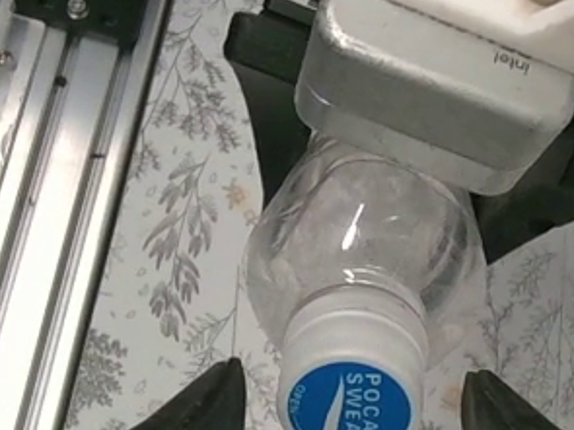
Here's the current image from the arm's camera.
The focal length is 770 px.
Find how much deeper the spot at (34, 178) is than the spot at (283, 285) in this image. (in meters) 0.268 metres
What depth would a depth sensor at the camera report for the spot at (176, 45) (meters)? 0.486 metres
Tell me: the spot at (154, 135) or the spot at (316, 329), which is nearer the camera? the spot at (316, 329)
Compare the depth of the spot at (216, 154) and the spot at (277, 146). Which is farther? the spot at (216, 154)
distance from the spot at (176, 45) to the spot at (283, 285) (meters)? 0.335 metres
